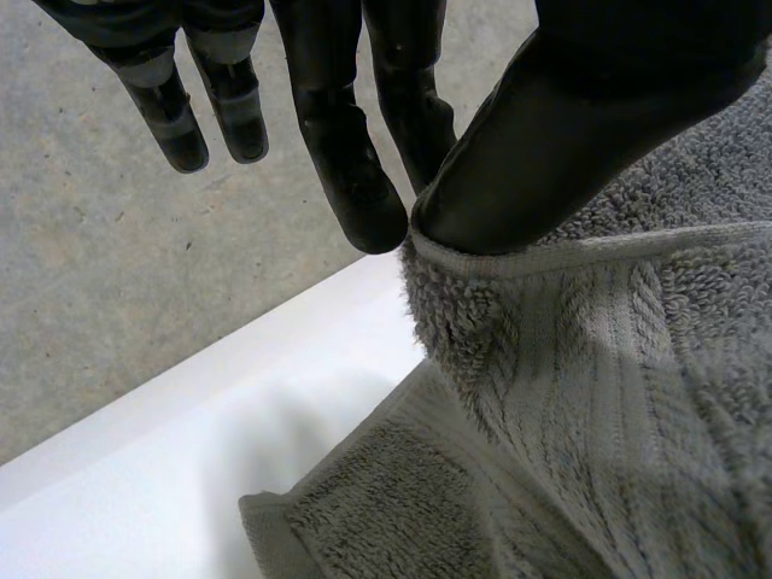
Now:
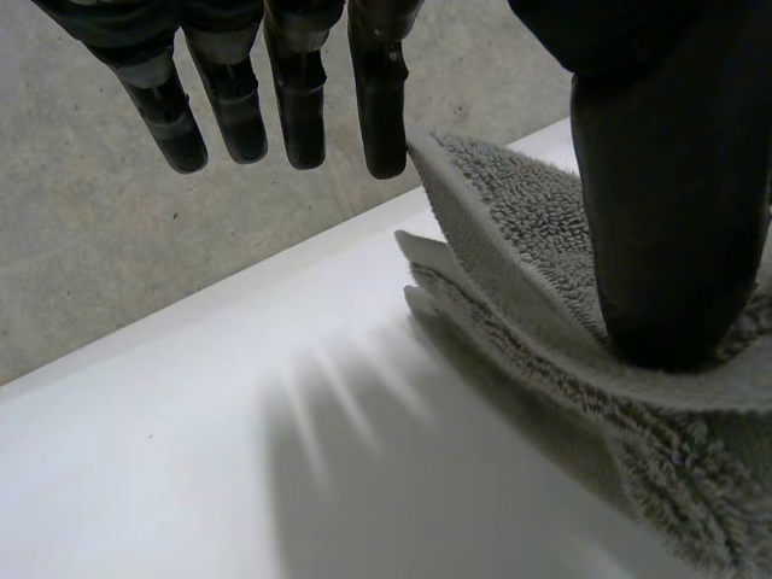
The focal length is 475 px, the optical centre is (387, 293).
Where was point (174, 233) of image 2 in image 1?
[187, 267]
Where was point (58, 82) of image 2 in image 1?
[36, 78]
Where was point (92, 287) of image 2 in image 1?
[80, 345]
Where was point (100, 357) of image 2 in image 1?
[109, 436]
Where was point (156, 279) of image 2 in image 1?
[165, 327]
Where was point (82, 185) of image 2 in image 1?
[67, 210]
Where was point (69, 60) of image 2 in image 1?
[51, 52]
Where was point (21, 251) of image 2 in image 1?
out of view
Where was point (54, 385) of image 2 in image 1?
[49, 484]
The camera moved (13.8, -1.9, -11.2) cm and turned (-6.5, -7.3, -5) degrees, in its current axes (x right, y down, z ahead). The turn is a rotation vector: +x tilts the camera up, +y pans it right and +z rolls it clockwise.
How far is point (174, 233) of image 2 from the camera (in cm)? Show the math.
Same point in image 1: (187, 267)
Lens distortion: small
Without the rotation = (187, 267) rotated by (6.5, 7.3, 5) degrees = (258, 200)
Parallax in x = 258 - 174 = 84 px
Pixels from centre = 258 - 387 = -129 px
Depth = (focal length * move right - pixels from centre * move ahead) / parallax = (475 * 13.8 - (-129) * (-11.2)) / 84 = (6555 - 1444.8) / 84 = 5110.2 / 84 = 60.8 cm
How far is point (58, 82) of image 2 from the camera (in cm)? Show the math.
Same point in image 1: (36, 78)
Lens distortion: small
Without the rotation = (36, 78) rotated by (6.5, 7.3, 5) degrees = (125, 3)
Parallax in y = 3 - 82 = -79 px
Pixels from centre = 3 - 293 = -290 px
Depth = (focal length * move down - pixels from centre * move ahead) / parallax = (475 * (-1.9) - (-290) * (-11.2)) / (-79) = (-902.5 - 3248) / (-79) = -4150.5 / (-79) = 52.5 cm
